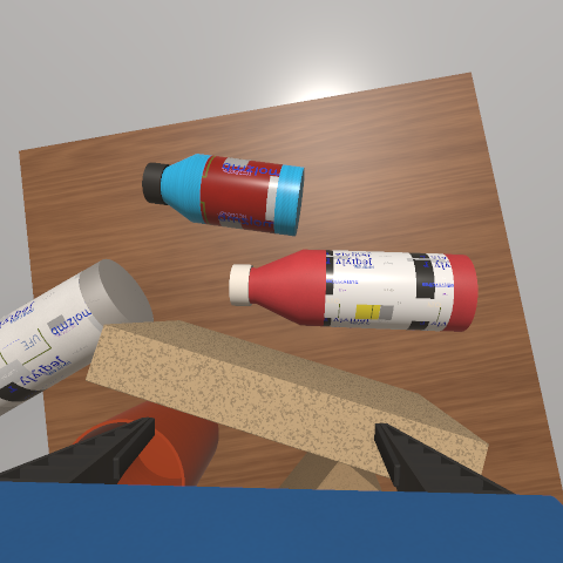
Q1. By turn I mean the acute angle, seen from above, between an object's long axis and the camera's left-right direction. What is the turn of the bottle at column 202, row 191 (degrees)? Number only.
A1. 8

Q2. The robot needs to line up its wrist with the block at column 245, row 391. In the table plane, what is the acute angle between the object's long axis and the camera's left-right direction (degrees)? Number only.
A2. 17

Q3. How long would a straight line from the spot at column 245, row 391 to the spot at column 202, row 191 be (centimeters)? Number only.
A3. 14

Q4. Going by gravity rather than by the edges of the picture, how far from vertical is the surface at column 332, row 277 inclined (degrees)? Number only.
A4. 79

